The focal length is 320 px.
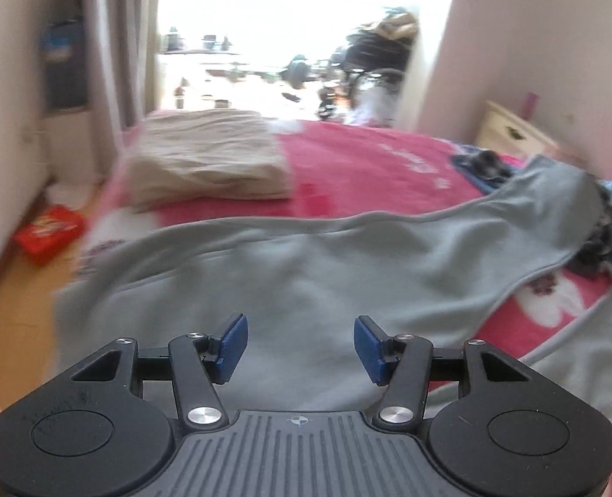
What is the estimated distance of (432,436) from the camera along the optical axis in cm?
5.4

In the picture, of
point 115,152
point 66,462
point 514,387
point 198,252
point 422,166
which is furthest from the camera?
point 115,152

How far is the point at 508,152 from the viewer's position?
1403 millimetres

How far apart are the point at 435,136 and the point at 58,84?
76.15 inches

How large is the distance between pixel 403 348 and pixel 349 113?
212.5 cm

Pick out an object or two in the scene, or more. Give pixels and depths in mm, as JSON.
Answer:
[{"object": "red packet", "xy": [50, 233], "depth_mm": 875}, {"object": "red flowered bed cover", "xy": [369, 168], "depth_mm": 567}, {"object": "folded beige garment", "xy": [208, 163], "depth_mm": 408}]

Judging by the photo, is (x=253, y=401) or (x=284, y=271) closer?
(x=253, y=401)

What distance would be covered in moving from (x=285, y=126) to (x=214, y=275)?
44.5 centimetres

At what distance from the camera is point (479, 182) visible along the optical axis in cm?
61.7

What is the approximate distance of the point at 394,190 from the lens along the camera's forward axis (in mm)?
529

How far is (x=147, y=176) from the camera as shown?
0.378 metres

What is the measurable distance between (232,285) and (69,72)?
127.0cm

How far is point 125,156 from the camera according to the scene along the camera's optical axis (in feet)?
1.605

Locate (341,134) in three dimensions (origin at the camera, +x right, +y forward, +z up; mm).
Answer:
(75, 657, 239)

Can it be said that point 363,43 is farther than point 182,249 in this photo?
Yes

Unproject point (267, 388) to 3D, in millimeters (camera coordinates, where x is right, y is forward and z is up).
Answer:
(-28, 224, -103)

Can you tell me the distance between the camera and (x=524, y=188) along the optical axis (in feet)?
1.862

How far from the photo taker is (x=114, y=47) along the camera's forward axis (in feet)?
3.236
